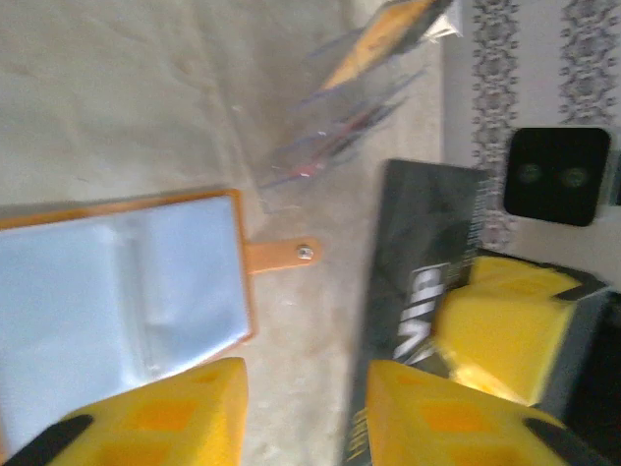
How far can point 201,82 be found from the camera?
0.238 meters

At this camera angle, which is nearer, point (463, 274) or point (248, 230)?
point (463, 274)

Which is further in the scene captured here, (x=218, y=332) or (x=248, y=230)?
(x=248, y=230)

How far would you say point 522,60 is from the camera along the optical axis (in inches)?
25.84

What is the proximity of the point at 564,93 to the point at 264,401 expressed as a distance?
0.656 meters

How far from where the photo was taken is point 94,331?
0.177 m

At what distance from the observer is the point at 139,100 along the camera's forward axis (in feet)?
0.666

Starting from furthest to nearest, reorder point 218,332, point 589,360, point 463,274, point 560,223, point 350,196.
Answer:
point 350,196
point 218,332
point 560,223
point 589,360
point 463,274

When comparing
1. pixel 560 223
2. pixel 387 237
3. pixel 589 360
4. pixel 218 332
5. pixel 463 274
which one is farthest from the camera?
pixel 218 332

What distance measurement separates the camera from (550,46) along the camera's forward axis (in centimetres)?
63.3

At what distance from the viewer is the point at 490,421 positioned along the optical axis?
2.55 inches

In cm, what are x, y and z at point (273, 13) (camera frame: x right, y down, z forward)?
(-2.8, -16.7, 29.3)

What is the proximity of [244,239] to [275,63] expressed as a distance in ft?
0.458

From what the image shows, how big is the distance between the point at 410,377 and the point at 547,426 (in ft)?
0.083

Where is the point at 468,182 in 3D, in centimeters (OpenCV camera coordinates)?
(4.4, -1.4, 10.9)

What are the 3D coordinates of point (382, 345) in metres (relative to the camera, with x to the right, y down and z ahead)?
(0.019, 0.030, 0.103)

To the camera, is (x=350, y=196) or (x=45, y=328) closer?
(x=45, y=328)

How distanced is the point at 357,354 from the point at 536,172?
0.416 ft

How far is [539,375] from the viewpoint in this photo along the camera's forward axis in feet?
0.366

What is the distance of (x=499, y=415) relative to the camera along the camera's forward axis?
0.065 meters

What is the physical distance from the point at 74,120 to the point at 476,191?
6.87 inches

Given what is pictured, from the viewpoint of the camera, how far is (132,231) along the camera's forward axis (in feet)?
0.635

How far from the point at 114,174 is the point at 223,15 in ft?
0.438
